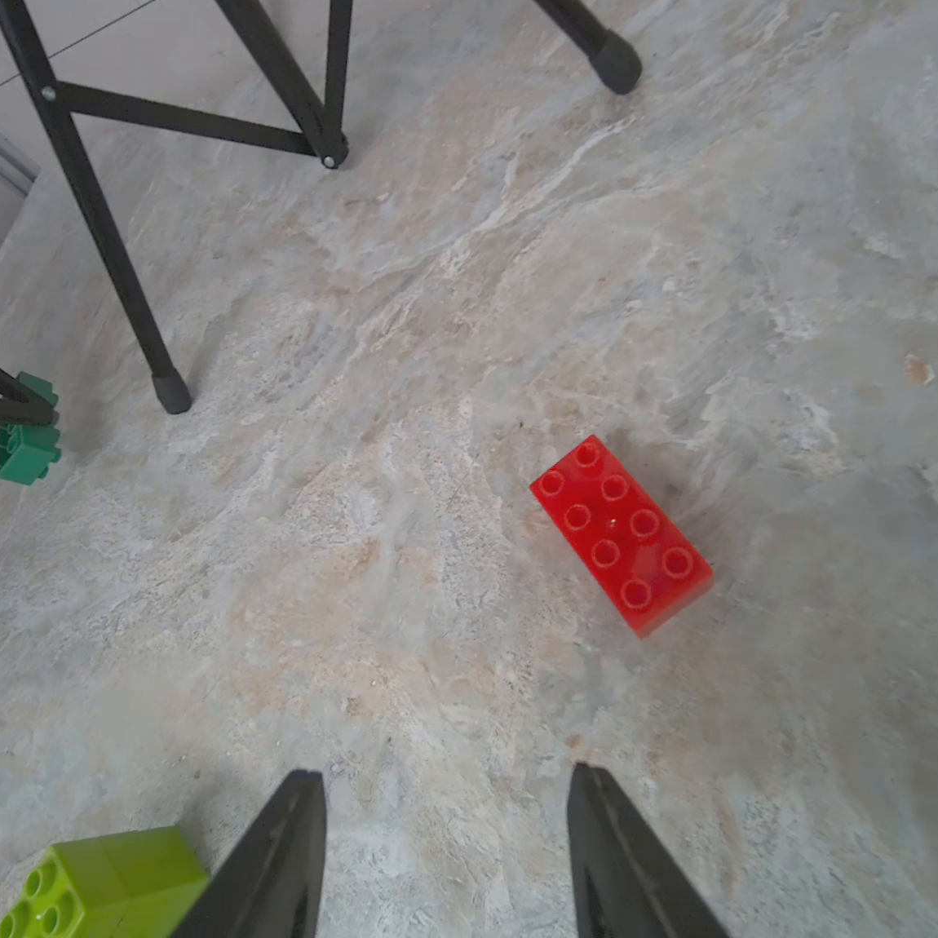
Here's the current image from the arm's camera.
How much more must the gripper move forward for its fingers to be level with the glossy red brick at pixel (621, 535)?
0.101 meters

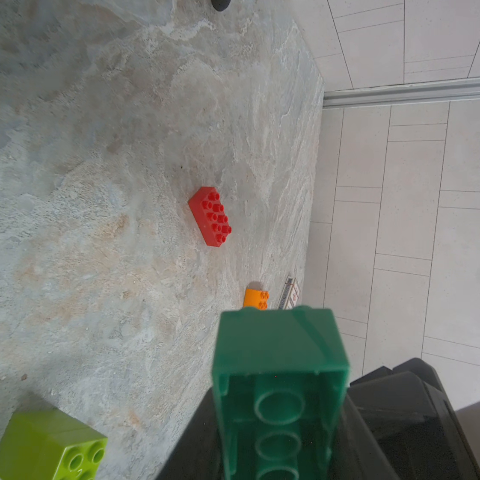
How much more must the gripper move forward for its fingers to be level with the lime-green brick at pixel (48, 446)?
0.041 meters

